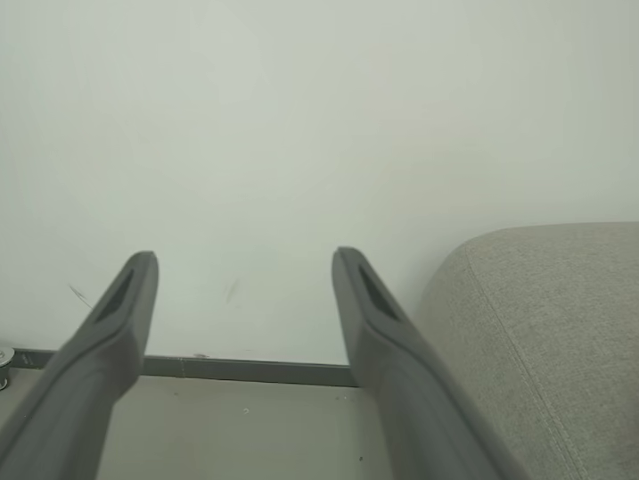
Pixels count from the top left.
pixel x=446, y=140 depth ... 538 mm.
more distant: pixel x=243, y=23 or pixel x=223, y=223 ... Pixel x=223, y=223.
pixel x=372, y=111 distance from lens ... 521 mm.
